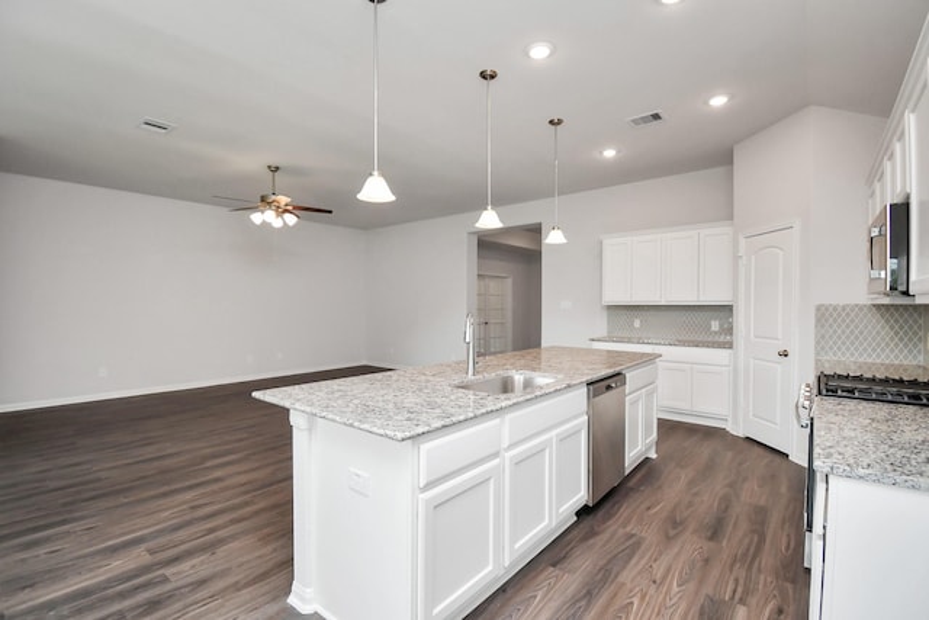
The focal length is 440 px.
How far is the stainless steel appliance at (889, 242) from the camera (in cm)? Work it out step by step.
Edge pixels: (889, 203), (889, 294)
Real size ≈ 34.3 cm
Apparent size = 294 - 203 = 91 px
Distance = focal length · real size / apparent size = 440 · 34.3 / 91 = 165.8 cm
